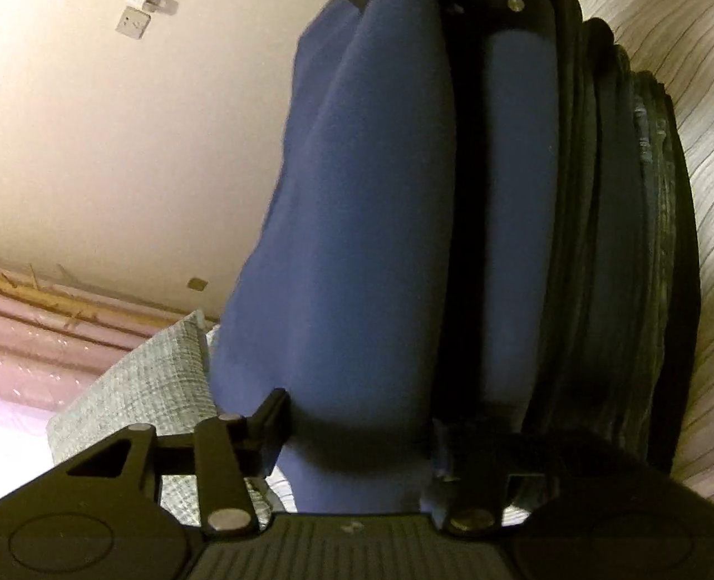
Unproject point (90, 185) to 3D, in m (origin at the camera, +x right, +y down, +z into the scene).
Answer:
(-0.916, -0.374, 1.180)

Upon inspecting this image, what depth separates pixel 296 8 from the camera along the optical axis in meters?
0.937

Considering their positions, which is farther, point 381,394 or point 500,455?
point 381,394

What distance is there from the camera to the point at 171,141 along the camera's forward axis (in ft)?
3.830

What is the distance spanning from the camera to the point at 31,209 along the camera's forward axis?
1152mm

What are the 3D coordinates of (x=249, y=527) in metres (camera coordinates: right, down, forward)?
(-0.018, 0.039, 0.059)

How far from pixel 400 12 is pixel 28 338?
163.2cm

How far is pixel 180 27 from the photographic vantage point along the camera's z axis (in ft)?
2.914

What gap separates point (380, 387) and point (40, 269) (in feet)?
5.971

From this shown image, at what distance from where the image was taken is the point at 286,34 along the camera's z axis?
3.263ft

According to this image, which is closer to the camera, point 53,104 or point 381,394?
point 381,394

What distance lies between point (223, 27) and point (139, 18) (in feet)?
0.801

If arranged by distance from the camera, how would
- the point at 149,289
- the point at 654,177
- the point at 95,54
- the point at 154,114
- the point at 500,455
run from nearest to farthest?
the point at 500,455 < the point at 654,177 < the point at 95,54 < the point at 154,114 < the point at 149,289

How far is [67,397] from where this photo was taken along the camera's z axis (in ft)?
3.895

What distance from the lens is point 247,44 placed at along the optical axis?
3.246 feet

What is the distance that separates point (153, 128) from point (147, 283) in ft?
2.406

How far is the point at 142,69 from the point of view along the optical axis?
3.109ft
